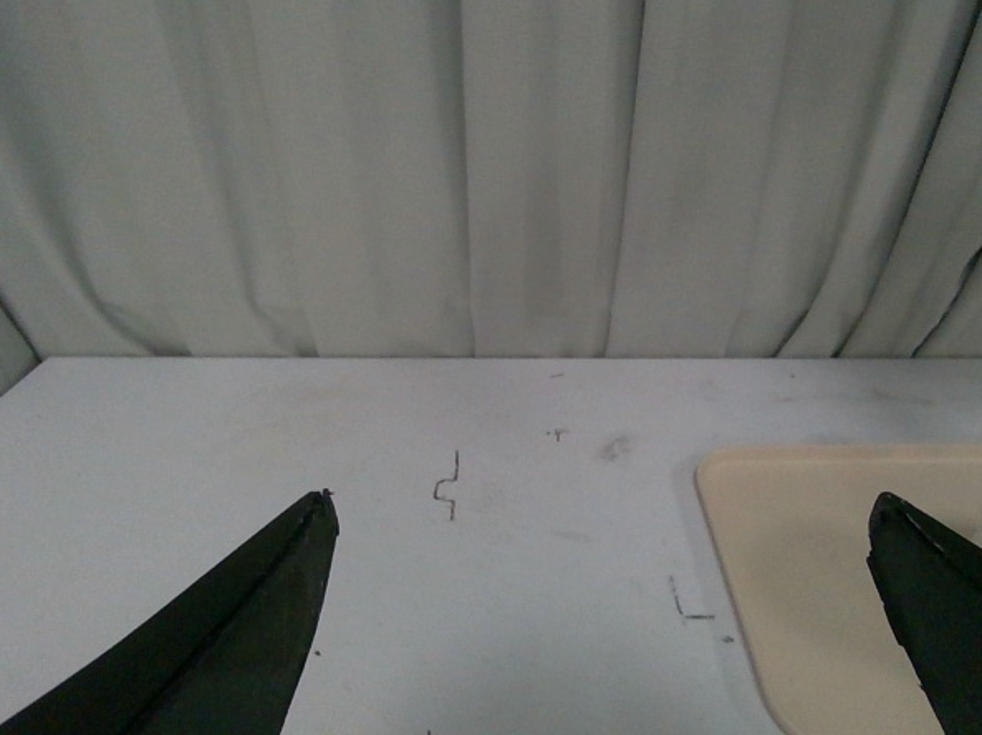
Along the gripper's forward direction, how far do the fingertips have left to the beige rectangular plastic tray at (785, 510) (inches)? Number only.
10
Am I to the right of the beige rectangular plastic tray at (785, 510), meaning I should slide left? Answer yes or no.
No.
